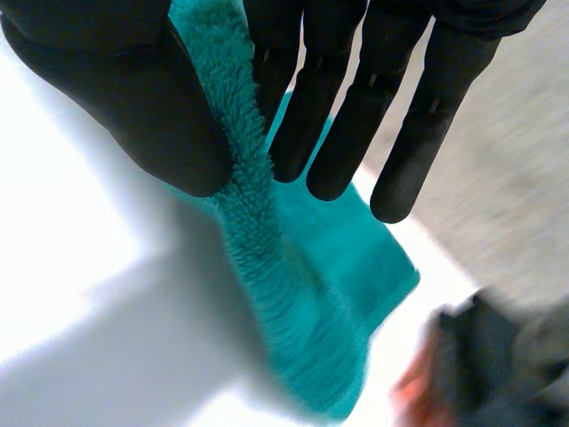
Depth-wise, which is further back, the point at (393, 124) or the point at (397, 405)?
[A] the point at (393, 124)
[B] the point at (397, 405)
A
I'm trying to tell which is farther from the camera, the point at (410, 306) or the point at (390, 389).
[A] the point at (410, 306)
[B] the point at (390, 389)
A
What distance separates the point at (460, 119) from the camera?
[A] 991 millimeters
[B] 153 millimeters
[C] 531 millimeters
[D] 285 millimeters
C
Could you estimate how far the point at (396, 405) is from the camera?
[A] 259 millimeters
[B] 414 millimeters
A
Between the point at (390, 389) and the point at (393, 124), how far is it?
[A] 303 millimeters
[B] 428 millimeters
B
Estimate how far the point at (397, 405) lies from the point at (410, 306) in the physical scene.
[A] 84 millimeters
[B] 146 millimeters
B
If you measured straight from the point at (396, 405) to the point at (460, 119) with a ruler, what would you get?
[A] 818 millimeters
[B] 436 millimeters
B
